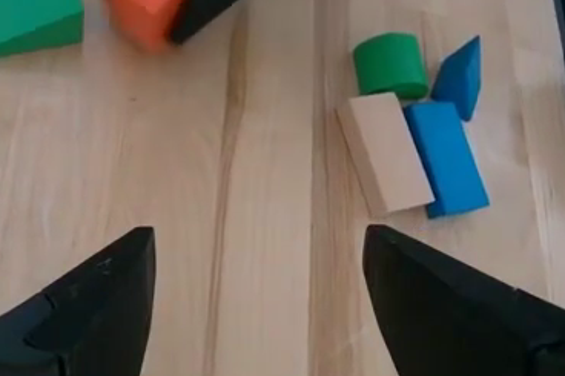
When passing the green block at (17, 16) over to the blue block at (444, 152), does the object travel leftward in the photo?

No.

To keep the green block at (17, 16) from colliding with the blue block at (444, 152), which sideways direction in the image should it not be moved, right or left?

Right.

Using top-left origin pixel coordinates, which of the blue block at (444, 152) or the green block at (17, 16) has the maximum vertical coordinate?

The blue block.

